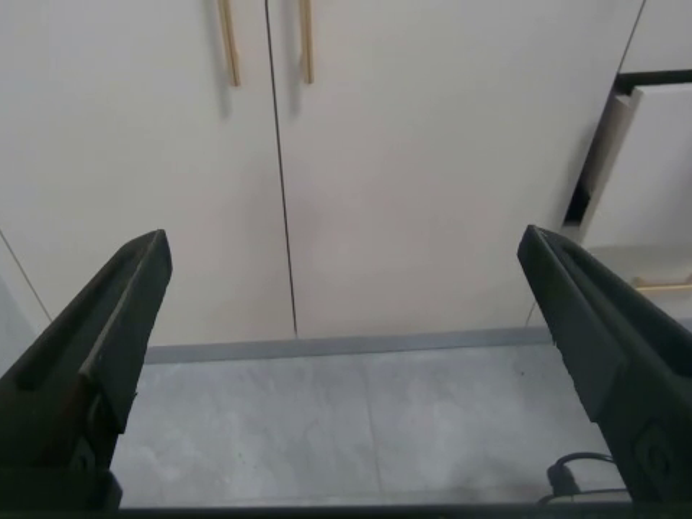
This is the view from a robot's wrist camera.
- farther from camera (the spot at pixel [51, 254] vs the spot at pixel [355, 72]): spot at pixel [51, 254]
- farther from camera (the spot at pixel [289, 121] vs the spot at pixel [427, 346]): spot at pixel [427, 346]
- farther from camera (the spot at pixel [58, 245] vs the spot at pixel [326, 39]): spot at pixel [58, 245]
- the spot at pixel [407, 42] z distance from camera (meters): 0.531
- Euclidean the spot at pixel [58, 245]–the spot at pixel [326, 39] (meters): 0.473
